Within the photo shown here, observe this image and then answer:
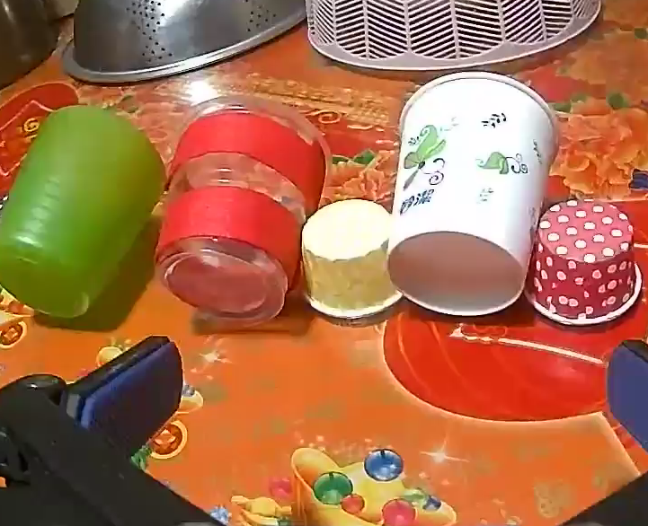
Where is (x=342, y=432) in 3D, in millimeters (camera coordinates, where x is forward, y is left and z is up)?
(242, -6, -63)

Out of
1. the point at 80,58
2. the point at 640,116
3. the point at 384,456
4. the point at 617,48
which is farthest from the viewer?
the point at 80,58

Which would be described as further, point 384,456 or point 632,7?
point 632,7

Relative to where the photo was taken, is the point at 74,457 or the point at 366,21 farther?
the point at 366,21

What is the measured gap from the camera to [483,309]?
0.256 metres

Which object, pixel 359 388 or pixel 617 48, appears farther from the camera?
pixel 617 48

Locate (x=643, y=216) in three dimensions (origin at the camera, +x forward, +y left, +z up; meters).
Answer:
(0.288, -0.149, 0.019)

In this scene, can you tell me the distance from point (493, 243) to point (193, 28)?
36.0cm

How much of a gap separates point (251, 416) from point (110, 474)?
0.185 metres

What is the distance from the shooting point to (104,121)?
30.4 cm

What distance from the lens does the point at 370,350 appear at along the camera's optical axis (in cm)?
26.6

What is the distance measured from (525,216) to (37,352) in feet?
0.756

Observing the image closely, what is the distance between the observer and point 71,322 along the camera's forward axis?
31.2cm

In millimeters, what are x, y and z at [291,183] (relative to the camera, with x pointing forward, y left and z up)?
(270, 13, 32)

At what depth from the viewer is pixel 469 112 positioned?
0.253 meters

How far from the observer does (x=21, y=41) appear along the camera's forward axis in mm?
565

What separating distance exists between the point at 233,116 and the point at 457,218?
107 millimetres

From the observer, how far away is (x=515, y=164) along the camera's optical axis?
0.797ft

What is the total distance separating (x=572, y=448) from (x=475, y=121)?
0.421ft

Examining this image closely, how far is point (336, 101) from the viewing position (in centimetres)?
41.7

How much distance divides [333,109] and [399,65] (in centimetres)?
5.2

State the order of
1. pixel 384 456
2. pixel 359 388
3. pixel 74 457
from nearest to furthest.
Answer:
pixel 74 457 → pixel 384 456 → pixel 359 388

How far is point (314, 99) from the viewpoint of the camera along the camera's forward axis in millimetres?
426
